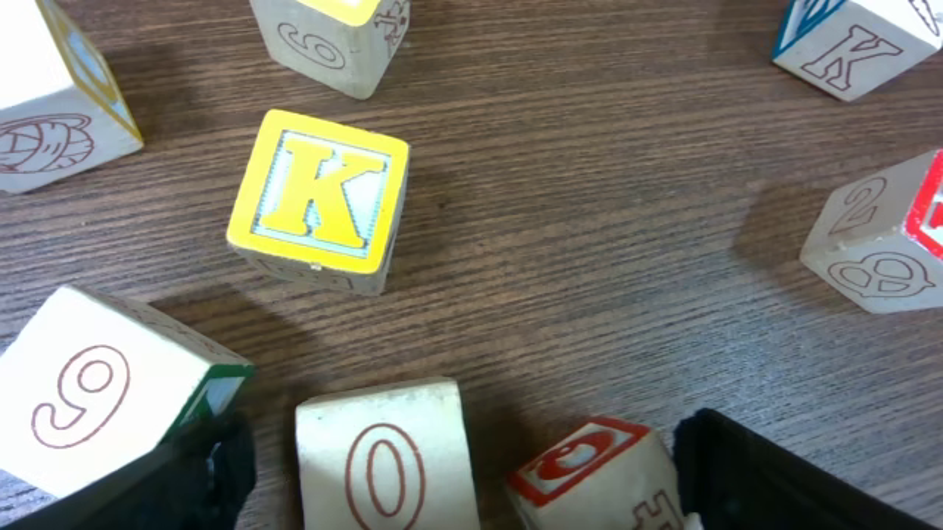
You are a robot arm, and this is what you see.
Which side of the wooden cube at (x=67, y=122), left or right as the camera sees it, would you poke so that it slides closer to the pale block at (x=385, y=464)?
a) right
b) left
b)
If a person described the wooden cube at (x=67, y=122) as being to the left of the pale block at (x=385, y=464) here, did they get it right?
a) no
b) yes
b)
